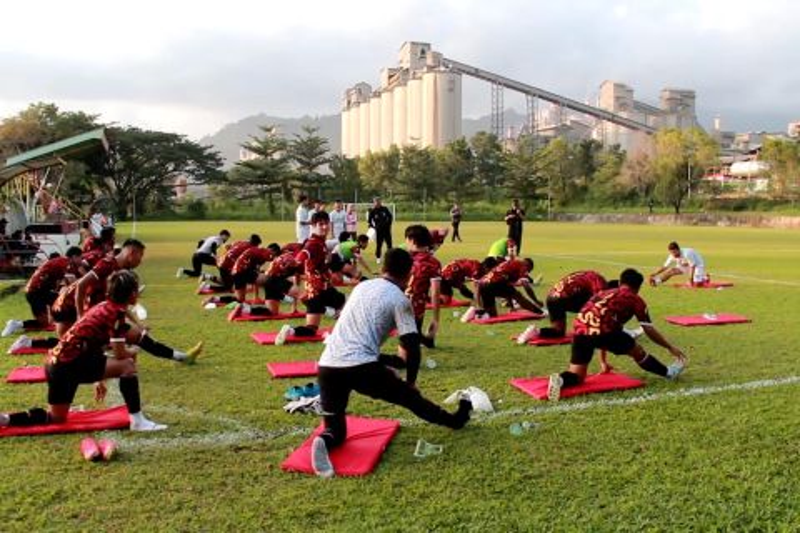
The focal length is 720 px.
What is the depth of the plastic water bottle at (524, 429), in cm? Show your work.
Opposite edges: (508, 430), (537, 426)
Physical size across the view: about 23.0 cm
Size in pixels = sqrt((537 - 508)^2 + (430 - 426)^2) = 29 px
Depth = focal length * physical size / size in pixels = 720 * 23.0 / 29 = 571.0 cm
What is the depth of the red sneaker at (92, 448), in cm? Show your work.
Opposite edges: (90, 437), (90, 461)
Physical size across the view: about 17.4 cm
Size in pixels = 461 - 437 = 24 px
Depth = focal length * physical size / size in pixels = 720 * 17.4 / 24 = 522.0 cm
